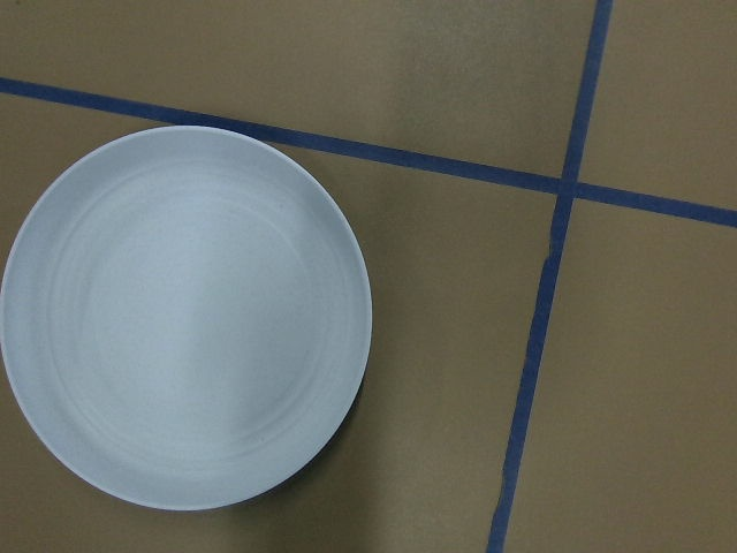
range to point (60, 192) = 32.3 cm
point (111, 282) distance from viewpoint = 33.7 cm
Euclidean distance point (111, 282) to point (599, 388) = 31.3 cm
depth at point (325, 477) = 33.7 cm
